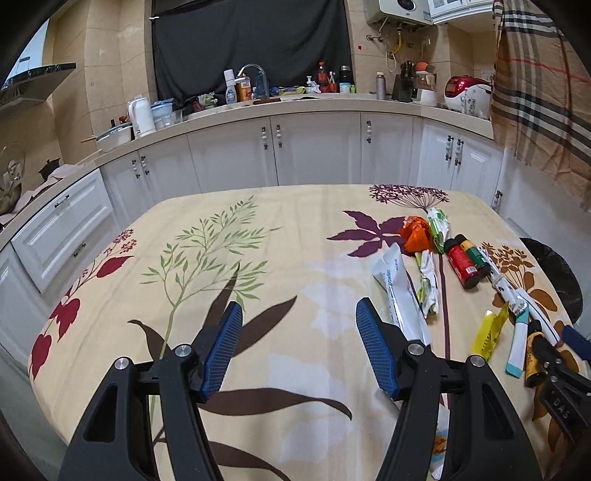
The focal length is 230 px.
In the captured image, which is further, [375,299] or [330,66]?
[330,66]

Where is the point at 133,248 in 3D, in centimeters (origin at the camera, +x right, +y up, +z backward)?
(-29.3, 0.0, -32.6)

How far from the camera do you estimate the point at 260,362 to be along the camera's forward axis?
0.546 ft

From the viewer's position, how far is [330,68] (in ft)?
4.041

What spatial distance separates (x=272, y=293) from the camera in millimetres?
228

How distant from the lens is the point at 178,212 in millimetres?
416

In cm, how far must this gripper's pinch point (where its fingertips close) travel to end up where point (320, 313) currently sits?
8.0

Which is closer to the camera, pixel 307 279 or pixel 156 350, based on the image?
pixel 156 350

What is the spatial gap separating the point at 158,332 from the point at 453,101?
1.379 metres

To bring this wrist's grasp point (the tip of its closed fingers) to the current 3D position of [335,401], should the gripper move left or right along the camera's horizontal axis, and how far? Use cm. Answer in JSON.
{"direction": "right", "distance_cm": 2.7}

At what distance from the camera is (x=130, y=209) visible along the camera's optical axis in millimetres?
1145

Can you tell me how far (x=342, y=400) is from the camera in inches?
5.37

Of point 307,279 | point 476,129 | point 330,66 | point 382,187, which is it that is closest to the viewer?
point 307,279

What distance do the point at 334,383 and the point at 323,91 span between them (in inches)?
66.88

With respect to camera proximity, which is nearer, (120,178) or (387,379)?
(387,379)

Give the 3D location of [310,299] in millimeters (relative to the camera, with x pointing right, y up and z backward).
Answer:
(12, -50, -219)

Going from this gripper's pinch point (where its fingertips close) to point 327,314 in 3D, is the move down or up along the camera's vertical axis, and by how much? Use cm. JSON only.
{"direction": "down", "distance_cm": 2.6}

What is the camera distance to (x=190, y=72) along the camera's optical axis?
116.1 centimetres

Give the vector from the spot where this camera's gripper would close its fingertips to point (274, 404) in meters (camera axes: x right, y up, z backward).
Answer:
(-0.017, -0.080, -0.006)

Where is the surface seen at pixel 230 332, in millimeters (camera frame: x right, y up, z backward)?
(-31, -38, -96)

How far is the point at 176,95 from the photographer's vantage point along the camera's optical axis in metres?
1.245

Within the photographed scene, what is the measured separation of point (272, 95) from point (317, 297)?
1561mm

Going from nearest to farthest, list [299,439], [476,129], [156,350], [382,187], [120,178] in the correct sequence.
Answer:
[299,439] < [156,350] < [382,187] < [476,129] < [120,178]

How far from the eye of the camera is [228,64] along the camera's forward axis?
117.6 centimetres

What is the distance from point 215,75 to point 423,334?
1.834m

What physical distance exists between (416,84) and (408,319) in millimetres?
1505

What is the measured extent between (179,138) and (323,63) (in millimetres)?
1106
